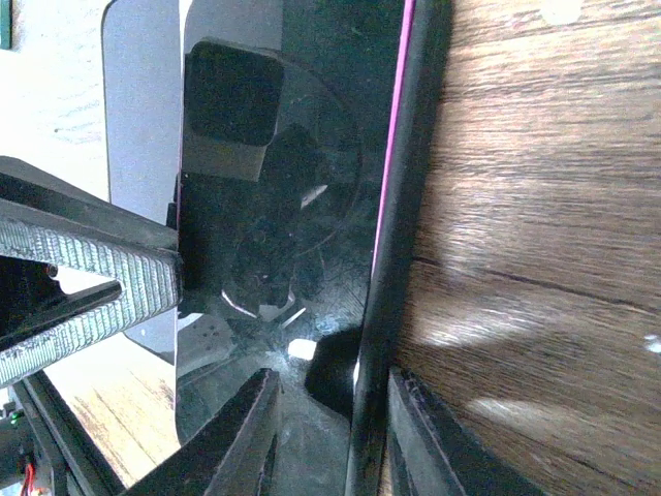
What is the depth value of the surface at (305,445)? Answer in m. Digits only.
0.104

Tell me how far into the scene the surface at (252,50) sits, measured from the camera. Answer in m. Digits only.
0.104

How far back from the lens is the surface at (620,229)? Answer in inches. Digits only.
2.6

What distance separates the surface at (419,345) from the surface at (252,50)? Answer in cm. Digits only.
8.5

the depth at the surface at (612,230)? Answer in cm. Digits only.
6.6

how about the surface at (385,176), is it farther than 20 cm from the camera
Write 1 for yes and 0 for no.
0

